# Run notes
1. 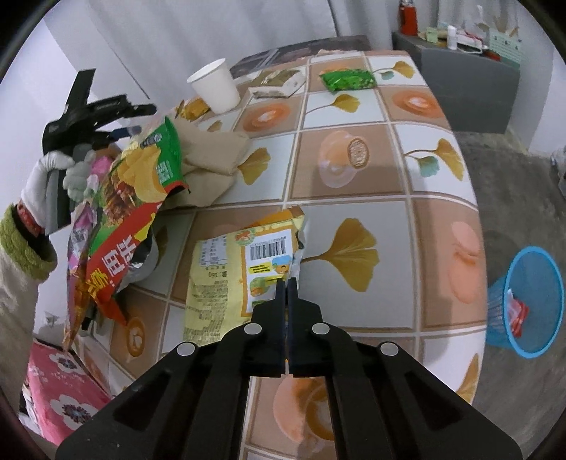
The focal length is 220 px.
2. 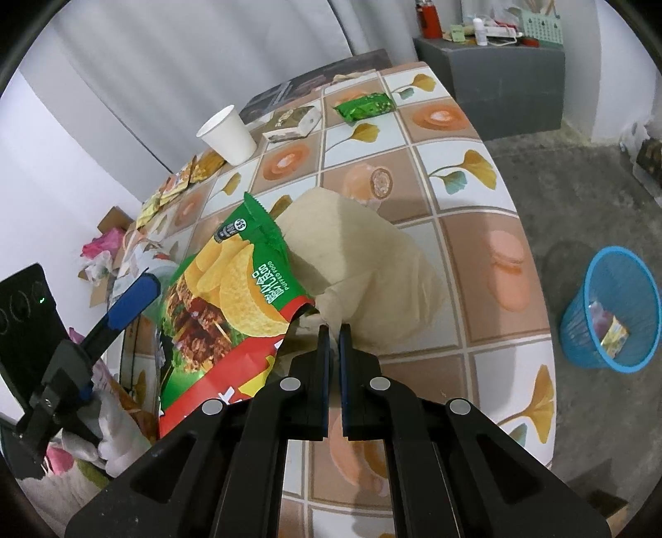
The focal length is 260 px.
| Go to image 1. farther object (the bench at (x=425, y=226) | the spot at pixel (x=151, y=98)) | spot at pixel (x=151, y=98) |
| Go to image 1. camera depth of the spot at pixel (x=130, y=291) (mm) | 190 |
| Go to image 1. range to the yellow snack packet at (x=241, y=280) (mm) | 149 |
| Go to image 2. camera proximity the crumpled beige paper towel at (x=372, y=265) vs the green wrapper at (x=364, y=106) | crumpled beige paper towel |
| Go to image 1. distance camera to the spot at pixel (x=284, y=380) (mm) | 113 |
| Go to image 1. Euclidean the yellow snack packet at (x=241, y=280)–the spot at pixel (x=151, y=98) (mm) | 1593 |
